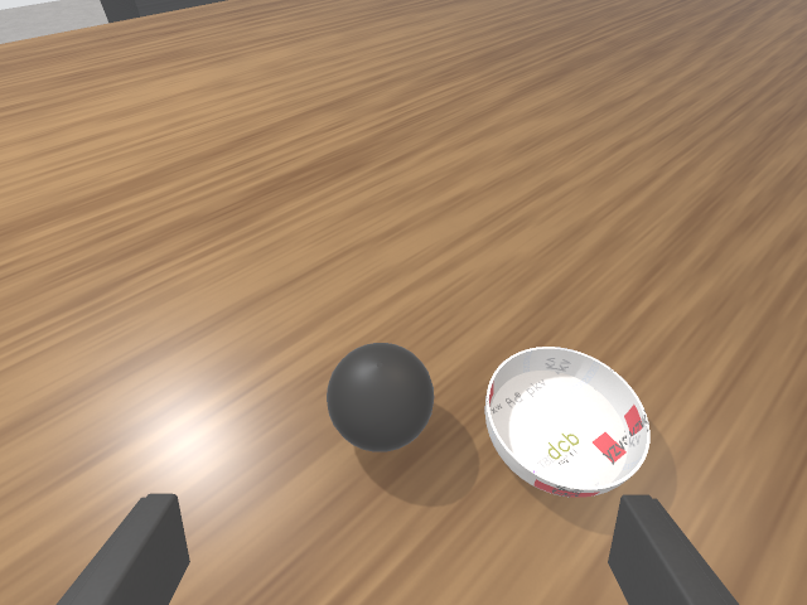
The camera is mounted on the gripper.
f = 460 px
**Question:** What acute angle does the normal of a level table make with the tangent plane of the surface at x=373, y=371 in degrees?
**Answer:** 81

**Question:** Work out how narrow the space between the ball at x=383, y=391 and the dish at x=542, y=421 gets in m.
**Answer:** 0.022

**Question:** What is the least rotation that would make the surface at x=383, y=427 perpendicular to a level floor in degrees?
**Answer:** 26

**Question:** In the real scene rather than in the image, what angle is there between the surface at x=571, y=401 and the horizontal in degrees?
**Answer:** 0

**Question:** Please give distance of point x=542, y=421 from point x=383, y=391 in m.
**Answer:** 0.077

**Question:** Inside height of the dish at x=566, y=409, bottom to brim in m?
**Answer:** 0.014

